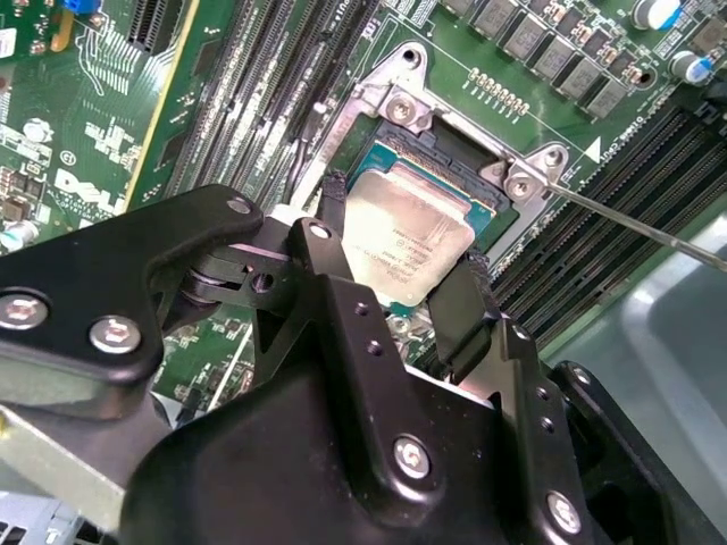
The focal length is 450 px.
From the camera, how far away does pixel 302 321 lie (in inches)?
3.50

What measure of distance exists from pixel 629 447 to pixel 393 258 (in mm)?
84

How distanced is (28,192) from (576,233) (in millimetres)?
197

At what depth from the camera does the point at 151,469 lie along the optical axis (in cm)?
5.3

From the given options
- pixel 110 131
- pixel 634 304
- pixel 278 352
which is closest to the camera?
pixel 278 352

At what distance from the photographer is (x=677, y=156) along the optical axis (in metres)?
0.140

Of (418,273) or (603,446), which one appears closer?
(603,446)

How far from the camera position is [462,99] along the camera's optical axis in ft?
0.449

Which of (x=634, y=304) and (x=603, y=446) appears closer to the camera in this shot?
(x=603, y=446)

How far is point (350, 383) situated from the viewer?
68 millimetres

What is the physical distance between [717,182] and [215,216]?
154mm

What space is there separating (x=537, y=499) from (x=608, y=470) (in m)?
0.039

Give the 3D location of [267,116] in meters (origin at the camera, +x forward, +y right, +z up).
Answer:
(0.141, -0.029, 0.048)

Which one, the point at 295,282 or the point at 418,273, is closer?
the point at 295,282

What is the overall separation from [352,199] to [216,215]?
0.053 metres

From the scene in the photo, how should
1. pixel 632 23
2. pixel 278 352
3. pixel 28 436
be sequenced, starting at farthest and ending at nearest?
pixel 632 23 > pixel 278 352 > pixel 28 436

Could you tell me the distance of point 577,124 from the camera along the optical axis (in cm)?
13.9

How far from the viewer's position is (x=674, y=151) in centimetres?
13.8

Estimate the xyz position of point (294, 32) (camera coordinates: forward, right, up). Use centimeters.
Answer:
(12.7, -1.9, 6.8)

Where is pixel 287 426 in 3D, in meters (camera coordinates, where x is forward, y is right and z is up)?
(0.064, -0.010, -0.022)

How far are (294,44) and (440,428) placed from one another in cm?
11.1

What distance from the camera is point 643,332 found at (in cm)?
16.4

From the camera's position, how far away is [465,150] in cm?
14.6
